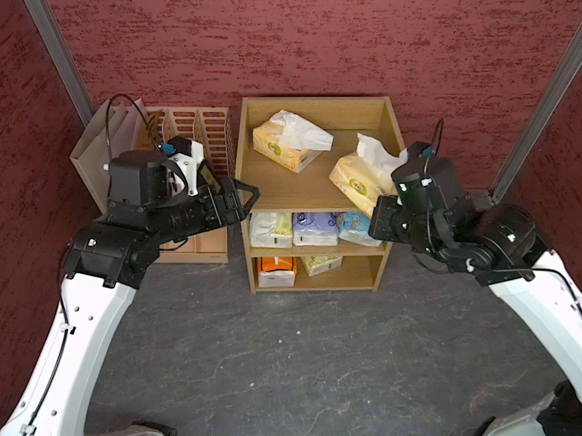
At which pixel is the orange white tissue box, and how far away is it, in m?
(274, 273), 0.945 m
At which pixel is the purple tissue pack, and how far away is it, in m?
(308, 229), 0.854 m
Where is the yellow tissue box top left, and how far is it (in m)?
(286, 140), 0.801 m
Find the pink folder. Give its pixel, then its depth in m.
(123, 119), 0.964 m
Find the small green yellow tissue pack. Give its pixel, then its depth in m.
(313, 265), 0.981 m
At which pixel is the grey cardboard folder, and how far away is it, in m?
(112, 136), 0.924 m
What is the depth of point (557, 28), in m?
0.889
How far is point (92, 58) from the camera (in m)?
0.943
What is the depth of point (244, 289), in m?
1.001
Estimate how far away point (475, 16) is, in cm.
86.4
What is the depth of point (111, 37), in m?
0.901
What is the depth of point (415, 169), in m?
0.455
